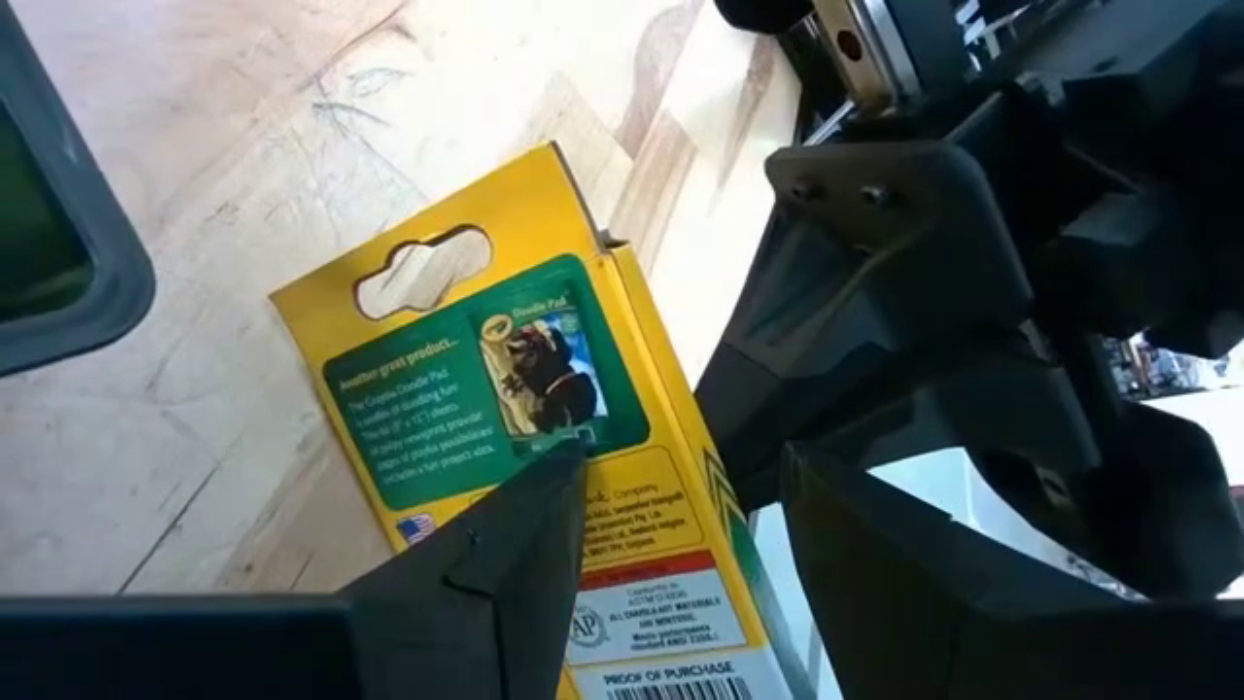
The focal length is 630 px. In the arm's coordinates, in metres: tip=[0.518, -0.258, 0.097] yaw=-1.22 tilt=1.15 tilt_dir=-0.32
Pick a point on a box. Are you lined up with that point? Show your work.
Box: at (481, 339)
Spot straight below the gripper: (441, 512)
Gap right in the picture ≈ -0.028 m (measured in the arm's xy plane; from this camera angle, the point appears right of the landing spot)
Gap up in the picture ≈ 0.021 m
Picture right, in the arm's axes = (cos(yaw), sin(yaw)) = (cos(-1.22), sin(-1.22)) = (0.344, -0.939)
Picture up, in the arm's axes = (-sin(yaw), cos(yaw)) = (0.939, 0.344)
Move = gap right * picture right + gap up * picture up = -0.028 * (0.344, -0.939) + 0.021 * (0.939, 0.344) = (0.010, 0.034) m
Target = tip + move = (0.518, -0.258) + (0.010, 0.034) = (0.528, -0.224) m
Length of the move = sqrt(0.010^2 + 0.034^2) = 0.035 m
Lined up (within 0.02 m)? 0.035 >= 0.02, so no
